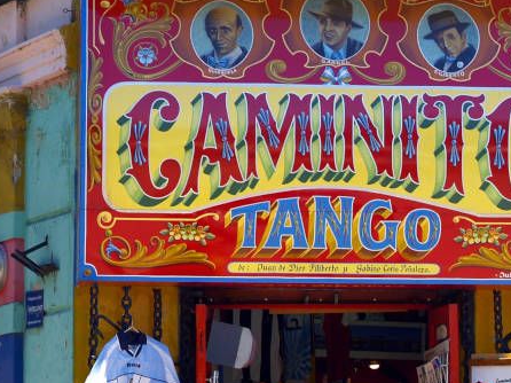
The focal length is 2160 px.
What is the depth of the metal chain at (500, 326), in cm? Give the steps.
Edges: (496, 290), (502, 352)
Actual size ~ 31.9 cm
Apparent size = sqrt((502 - 496)**2 + (352 - 290)**2) = 62 px
Depth = focal length * actual size / apparent size = 2160 * 31.9 / 62 = 1111.4 cm
